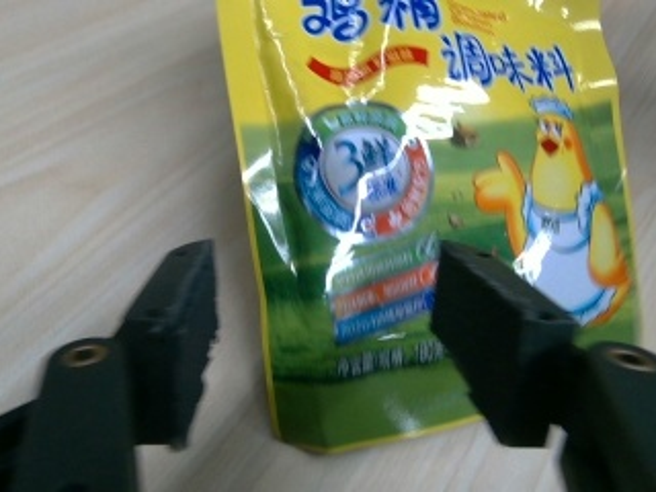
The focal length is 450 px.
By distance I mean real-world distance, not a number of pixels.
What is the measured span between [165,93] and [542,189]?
156 mm

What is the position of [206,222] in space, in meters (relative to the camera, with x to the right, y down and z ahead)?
(-0.046, -0.009, 0.165)

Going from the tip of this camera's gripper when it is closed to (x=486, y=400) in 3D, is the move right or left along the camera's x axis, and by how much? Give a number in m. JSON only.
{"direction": "right", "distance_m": 0.030}

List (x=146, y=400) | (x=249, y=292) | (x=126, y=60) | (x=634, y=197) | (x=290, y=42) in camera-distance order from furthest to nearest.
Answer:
1. (x=634, y=197)
2. (x=126, y=60)
3. (x=249, y=292)
4. (x=290, y=42)
5. (x=146, y=400)

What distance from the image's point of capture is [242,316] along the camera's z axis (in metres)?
0.15

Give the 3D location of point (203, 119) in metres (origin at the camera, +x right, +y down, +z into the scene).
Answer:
(-0.054, -0.055, 0.190)

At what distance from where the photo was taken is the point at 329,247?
130 mm

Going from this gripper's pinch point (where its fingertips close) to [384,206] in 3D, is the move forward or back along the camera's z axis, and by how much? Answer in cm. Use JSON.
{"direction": "forward", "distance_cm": 2.0}

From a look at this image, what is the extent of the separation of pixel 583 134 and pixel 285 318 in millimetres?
123

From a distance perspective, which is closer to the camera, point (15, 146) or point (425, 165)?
point (425, 165)

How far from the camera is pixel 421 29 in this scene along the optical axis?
144 millimetres

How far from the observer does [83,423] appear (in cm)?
5.1

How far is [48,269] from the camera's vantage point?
14.1 centimetres

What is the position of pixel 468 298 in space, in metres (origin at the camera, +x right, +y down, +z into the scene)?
(0.027, 0.010, 0.089)

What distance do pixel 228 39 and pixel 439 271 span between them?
92mm

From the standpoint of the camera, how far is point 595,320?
16.3 centimetres

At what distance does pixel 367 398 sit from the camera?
0.443ft

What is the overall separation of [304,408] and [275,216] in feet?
0.19

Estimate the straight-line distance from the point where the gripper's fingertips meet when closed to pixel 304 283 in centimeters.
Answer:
1.7

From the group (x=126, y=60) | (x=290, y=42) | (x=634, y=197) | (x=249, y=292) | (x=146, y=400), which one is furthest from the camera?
(x=634, y=197)

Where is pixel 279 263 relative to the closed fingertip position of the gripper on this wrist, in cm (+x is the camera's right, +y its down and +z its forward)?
(-1.3, -0.2, 1.5)

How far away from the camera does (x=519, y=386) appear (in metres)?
0.08

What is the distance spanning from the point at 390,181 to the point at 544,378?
73mm

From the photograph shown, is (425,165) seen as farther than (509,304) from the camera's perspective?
Yes

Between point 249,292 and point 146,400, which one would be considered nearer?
point 146,400

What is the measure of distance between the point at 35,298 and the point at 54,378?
9.6 cm

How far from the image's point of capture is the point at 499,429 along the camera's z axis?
0.08 metres
